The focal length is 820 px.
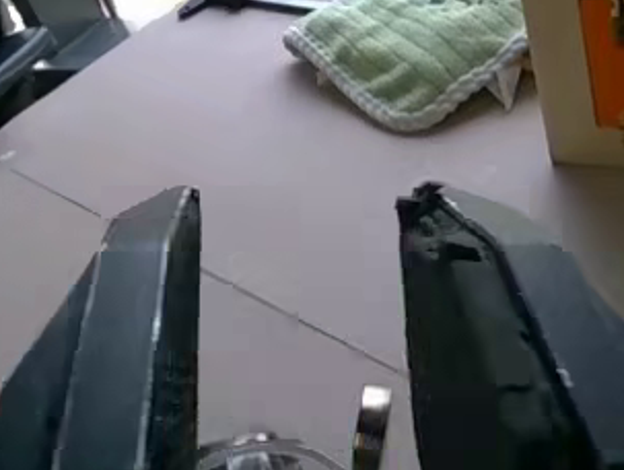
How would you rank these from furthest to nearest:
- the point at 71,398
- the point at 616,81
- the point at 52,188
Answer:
1. the point at 52,188
2. the point at 616,81
3. the point at 71,398

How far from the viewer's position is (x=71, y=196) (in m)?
0.54

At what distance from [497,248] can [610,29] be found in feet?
1.02

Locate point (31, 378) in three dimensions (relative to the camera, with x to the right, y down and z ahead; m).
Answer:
(-0.023, 0.012, 0.067)

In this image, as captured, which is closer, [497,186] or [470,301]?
[470,301]

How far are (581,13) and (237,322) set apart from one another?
0.21m

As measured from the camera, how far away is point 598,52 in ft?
1.21

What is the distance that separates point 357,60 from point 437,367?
1.480 feet

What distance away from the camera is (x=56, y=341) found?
69 millimetres

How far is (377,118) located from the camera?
49.5 centimetres

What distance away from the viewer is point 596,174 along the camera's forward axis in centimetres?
40.3

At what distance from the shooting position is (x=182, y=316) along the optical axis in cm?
7.6

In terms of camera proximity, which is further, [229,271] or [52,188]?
[52,188]

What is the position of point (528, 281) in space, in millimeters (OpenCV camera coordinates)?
(19, 4, 75)

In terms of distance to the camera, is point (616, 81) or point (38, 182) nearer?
point (616, 81)

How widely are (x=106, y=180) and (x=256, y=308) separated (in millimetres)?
188

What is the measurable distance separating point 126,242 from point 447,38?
0.44 m

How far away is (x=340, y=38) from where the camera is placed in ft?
1.74

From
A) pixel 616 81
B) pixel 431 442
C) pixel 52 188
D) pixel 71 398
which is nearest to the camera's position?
pixel 71 398

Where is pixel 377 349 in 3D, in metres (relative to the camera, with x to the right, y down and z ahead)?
(0.027, 0.048, 0.360)

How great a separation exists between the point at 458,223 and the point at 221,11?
2.164ft

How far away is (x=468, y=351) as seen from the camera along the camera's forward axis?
73 millimetres

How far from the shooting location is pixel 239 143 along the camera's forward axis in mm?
521
